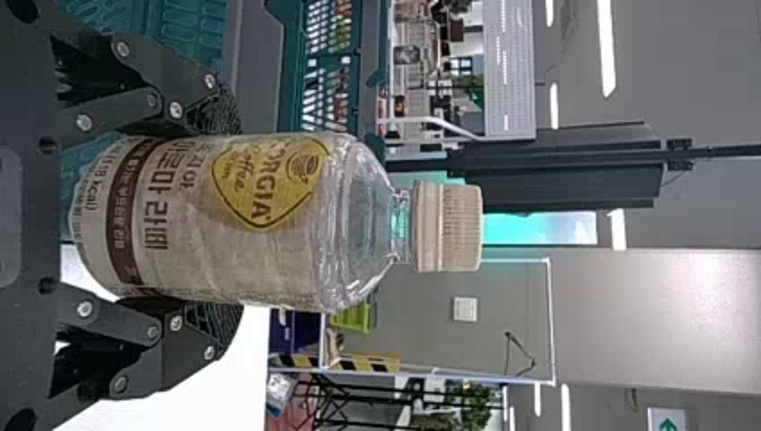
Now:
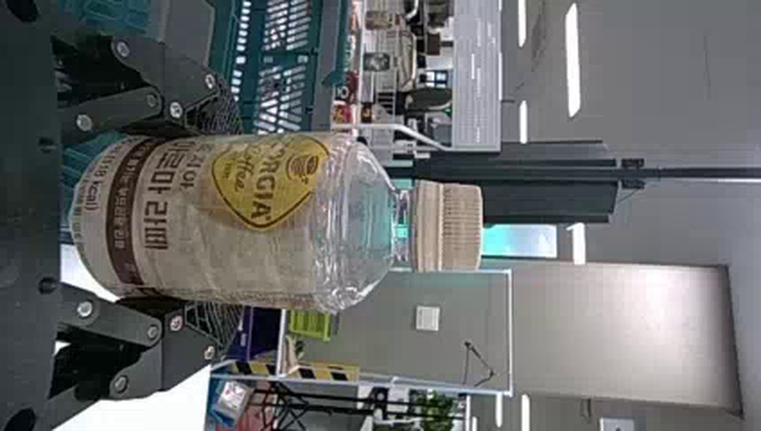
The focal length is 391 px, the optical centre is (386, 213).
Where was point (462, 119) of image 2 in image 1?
[494, 107]
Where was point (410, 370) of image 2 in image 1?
[450, 361]
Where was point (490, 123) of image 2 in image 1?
[524, 109]
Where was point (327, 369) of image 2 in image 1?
[367, 360]
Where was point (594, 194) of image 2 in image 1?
[638, 178]
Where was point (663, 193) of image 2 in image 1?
[714, 173]
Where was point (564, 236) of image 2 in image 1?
[603, 222]
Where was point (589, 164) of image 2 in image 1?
[631, 147]
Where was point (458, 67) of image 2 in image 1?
[489, 54]
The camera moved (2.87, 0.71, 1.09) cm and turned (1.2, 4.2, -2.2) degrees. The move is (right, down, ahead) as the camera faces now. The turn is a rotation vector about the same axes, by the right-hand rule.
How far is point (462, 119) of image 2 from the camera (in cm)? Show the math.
Match in image 1: (494, 107)
Lens distortion: small
With the camera's turn undone = (494, 107) rotated by (-1.2, -4.2, 2.2) degrees = (467, 121)
Disparity in x = 467 - 462 = 5 px, too small to triangulate
Depth by eye ~ 158.7 cm
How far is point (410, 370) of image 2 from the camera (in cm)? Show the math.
Match in image 1: (450, 361)
Lens distortion: small
With the camera's turn undone = (450, 361) rotated by (-1.2, -4.2, 2.2) degrees = (415, 371)
Disparity in x = 415 - 410 = 5 px, too small to triangulate
Depth by eye ~ 208.6 cm
